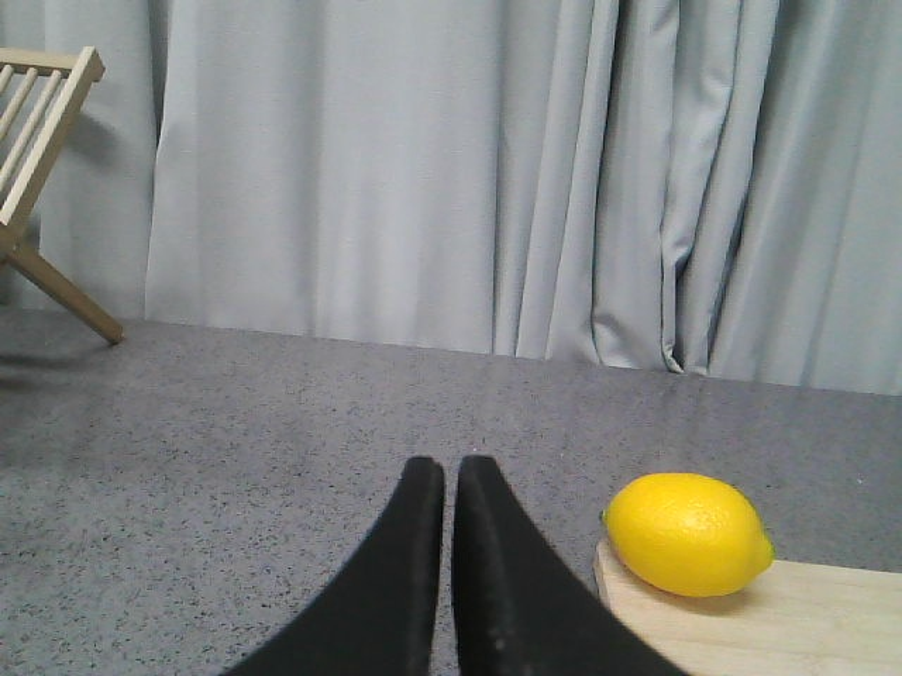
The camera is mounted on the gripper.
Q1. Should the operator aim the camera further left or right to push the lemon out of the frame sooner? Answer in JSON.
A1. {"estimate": "left"}

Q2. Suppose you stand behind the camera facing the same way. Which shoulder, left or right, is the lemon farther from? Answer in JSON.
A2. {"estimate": "left"}

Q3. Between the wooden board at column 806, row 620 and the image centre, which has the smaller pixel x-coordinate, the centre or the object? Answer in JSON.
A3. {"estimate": "the centre"}

